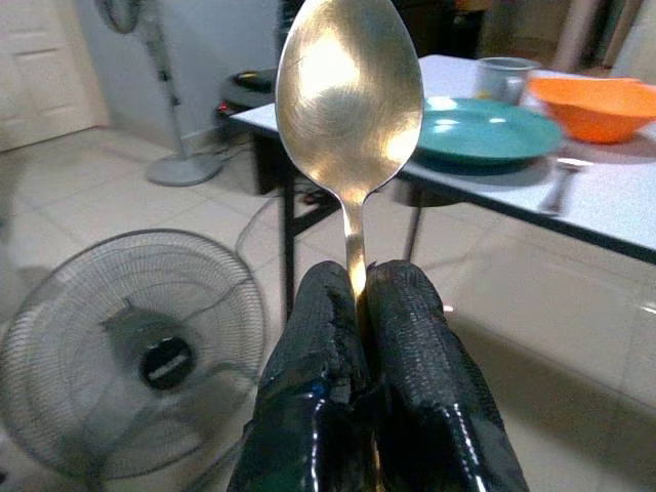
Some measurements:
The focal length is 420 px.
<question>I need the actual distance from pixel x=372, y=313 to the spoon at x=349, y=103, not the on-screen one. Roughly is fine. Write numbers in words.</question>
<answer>Sixty-three millimetres.</answer>
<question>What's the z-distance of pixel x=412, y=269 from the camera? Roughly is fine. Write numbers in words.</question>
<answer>Ninety-four millimetres.</answer>
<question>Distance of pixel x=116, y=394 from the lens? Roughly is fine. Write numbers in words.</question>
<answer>Six hundred seventy-five millimetres.</answer>
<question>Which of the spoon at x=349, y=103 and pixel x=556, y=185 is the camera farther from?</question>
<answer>Pixel x=556, y=185.</answer>
